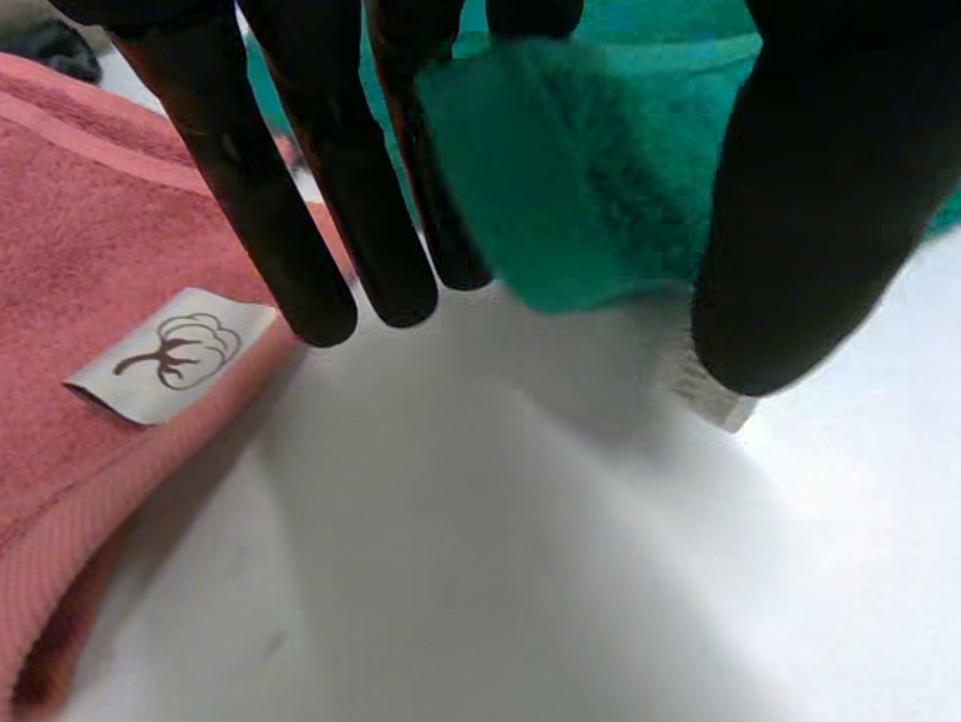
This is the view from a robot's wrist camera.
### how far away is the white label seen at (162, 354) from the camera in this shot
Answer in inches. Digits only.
7.3

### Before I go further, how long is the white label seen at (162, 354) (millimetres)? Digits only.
49

